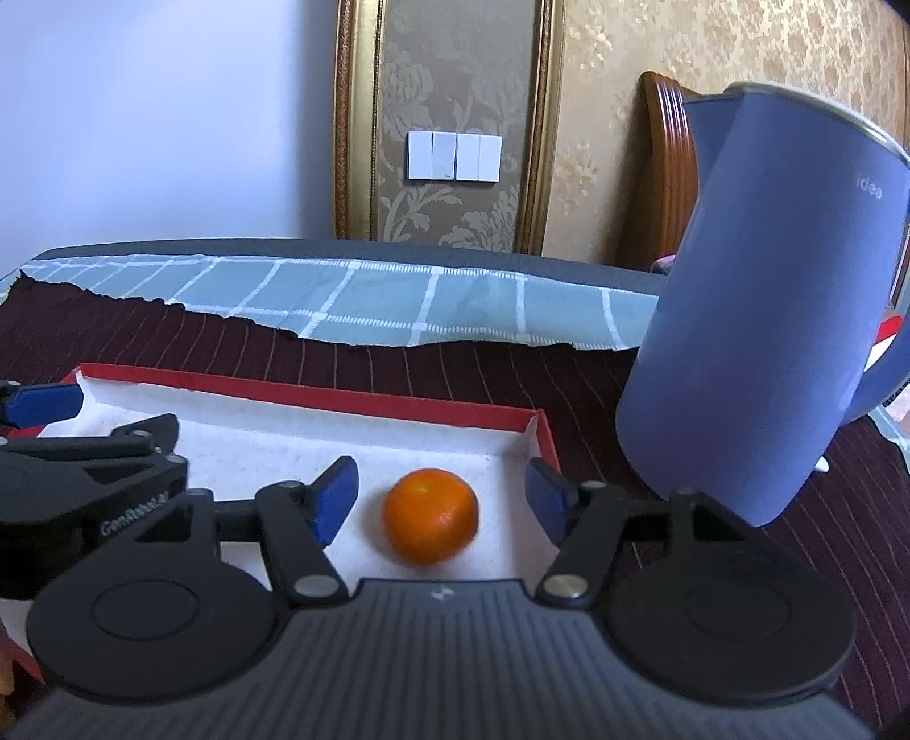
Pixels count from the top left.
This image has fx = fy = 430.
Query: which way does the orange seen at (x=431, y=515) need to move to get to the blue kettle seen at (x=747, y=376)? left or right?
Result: right
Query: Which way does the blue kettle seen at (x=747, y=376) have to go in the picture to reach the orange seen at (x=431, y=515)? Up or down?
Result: down
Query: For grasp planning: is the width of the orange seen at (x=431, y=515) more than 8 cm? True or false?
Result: false
